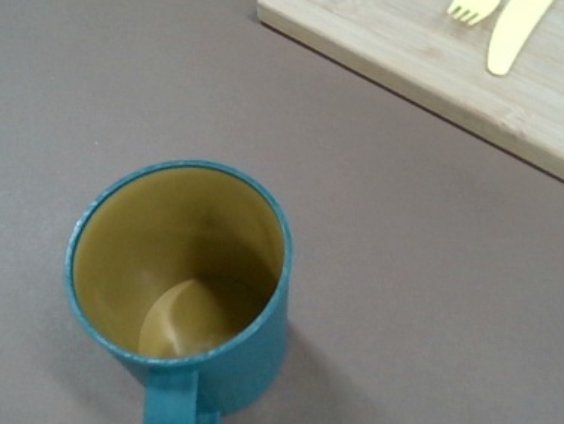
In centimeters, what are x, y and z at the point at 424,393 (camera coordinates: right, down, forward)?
(6.8, 8.7, 27.4)

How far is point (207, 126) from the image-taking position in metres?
0.367

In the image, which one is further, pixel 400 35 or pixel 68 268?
pixel 400 35

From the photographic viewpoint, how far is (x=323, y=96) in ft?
1.242

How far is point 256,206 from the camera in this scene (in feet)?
0.756

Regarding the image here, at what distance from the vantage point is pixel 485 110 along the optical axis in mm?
348

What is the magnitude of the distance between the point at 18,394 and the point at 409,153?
0.830 ft

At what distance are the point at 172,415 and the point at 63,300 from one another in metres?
0.142

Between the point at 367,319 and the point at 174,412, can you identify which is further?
the point at 367,319

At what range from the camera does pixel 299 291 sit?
1.000ft

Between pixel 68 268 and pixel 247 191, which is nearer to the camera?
pixel 68 268

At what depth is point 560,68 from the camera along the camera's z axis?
36.5cm

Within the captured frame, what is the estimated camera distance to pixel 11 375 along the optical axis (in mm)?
281

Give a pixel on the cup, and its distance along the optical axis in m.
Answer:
(181, 280), 0.301 m

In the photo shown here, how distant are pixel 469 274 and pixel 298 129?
134 millimetres

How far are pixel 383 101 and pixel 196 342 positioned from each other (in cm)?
19.4

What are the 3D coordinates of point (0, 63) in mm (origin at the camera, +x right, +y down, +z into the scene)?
(-196, -103, 402)

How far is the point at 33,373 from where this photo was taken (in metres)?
0.281
